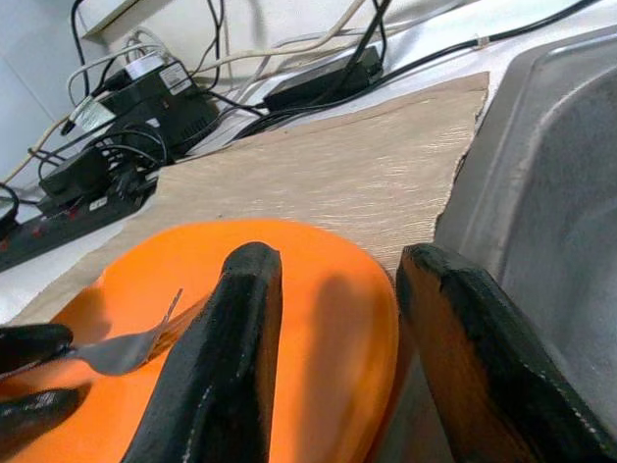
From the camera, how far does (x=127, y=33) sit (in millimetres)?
636

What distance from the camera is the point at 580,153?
0.23 m

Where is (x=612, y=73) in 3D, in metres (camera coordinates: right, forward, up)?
(0.184, 0.233, 0.096)

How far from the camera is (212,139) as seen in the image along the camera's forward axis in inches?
20.84

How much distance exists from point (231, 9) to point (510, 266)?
1.597ft

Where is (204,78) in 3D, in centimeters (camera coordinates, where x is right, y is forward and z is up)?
(-15.5, 57.7, 22.7)

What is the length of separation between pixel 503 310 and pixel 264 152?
13.48 inches

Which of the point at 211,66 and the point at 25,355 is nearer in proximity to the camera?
the point at 25,355

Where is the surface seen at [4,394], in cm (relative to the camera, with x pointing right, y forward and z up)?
(-15.0, 19.5, -8.1)

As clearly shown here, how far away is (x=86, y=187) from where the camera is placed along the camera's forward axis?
43.2cm

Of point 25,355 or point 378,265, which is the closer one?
point 378,265

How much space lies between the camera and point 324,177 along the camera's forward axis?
280 mm

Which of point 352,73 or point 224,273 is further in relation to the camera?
point 352,73

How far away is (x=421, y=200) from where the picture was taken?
0.20 meters

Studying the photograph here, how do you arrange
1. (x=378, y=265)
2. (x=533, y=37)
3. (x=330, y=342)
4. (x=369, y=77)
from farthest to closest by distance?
1. (x=369, y=77)
2. (x=533, y=37)
3. (x=378, y=265)
4. (x=330, y=342)

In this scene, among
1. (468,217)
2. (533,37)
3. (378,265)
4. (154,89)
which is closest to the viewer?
(378,265)

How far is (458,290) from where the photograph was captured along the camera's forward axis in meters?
0.07

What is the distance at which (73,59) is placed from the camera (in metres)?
0.65

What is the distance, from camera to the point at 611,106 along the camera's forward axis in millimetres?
234

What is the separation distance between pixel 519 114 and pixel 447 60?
0.521 ft

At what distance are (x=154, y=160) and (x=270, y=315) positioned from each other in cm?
45.8

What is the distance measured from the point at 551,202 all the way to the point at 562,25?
19.9cm

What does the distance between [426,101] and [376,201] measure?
5.08 inches
